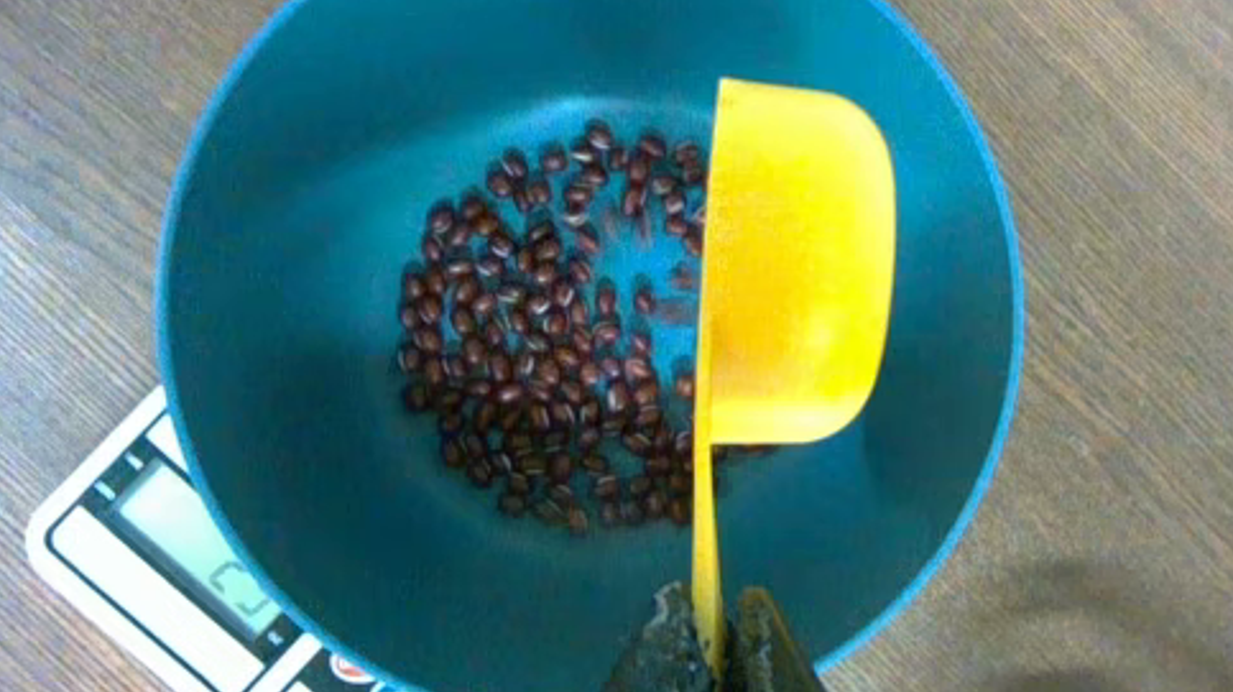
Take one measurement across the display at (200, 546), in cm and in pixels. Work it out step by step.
Physical size: about 5.1 cm
Edges: (136, 482), (271, 617)
Size in pixels = sqrt((271 - 136)^2 + (617 - 482)^2) = 191 px
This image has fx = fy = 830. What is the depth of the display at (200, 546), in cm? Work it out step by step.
Depth = focal length * physical size / size in pixels = 830 * 5.1 / 191 = 22.2 cm
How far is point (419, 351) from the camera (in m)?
0.213
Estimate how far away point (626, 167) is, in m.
0.228
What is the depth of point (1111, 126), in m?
0.305
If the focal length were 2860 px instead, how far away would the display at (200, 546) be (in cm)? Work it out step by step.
Depth = focal length * physical size / size in pixels = 2860 * 5.1 / 191 = 76.4 cm
